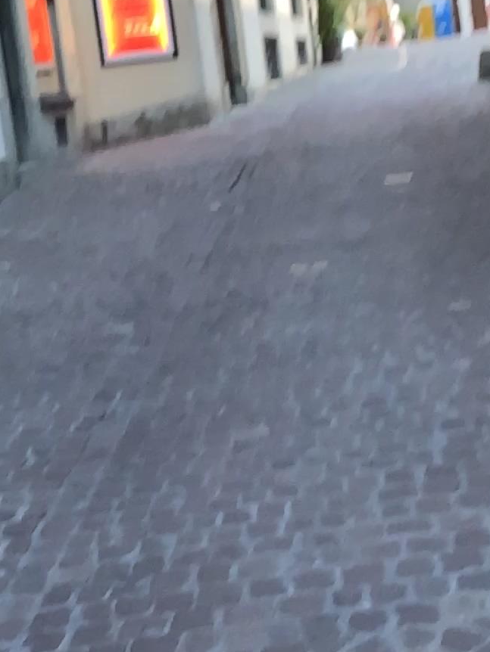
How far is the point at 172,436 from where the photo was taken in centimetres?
378

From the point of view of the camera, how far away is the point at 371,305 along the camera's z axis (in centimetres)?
475

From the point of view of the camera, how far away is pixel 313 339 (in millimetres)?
4472

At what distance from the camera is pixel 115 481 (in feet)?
11.5

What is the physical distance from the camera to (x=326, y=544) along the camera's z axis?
2897mm

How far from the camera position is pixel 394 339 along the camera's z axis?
4.30 m
